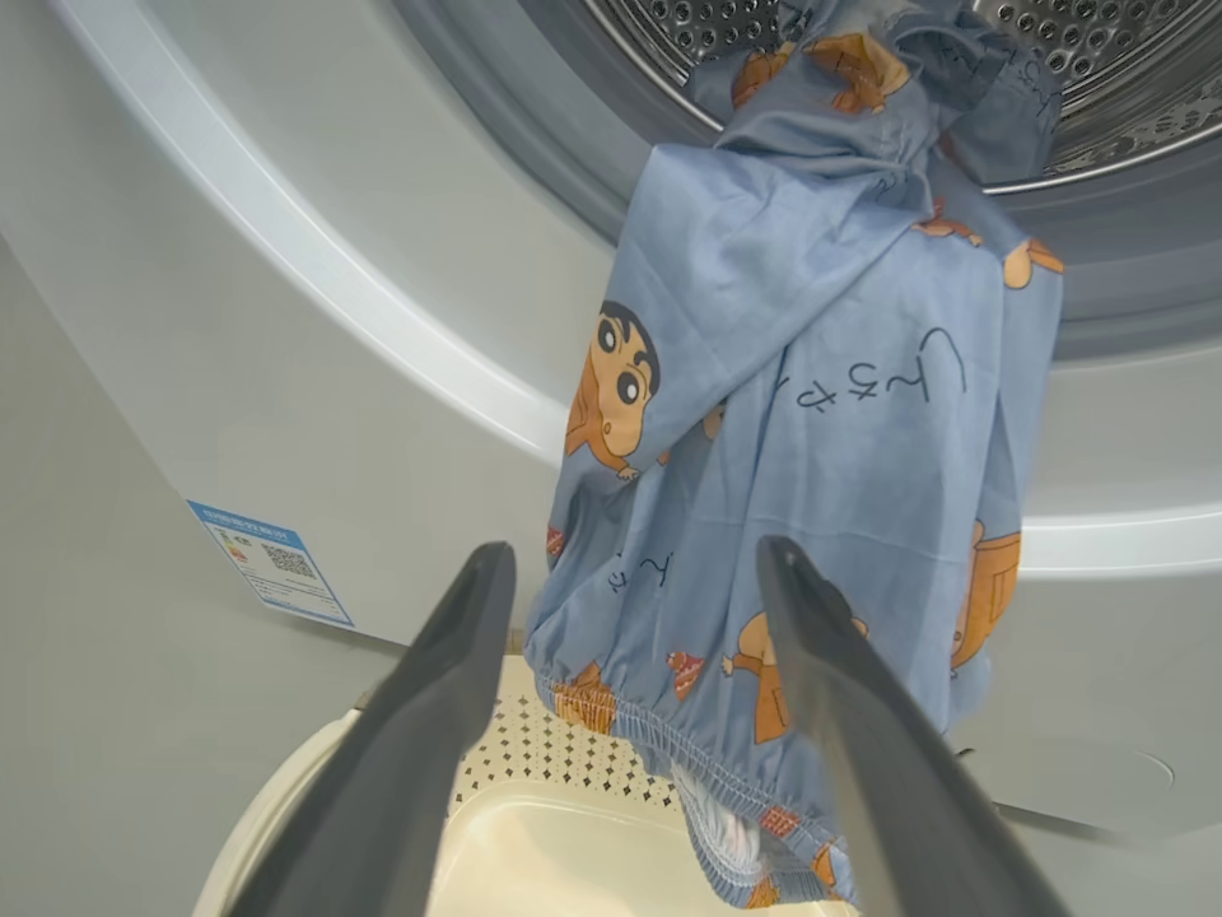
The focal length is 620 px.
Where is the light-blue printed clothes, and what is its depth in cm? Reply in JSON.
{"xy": [828, 382], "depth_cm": 16.0}
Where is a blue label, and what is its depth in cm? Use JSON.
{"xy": [271, 561], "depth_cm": 32.9}
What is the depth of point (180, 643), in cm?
38.2
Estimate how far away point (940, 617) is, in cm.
16.7
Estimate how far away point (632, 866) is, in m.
0.323
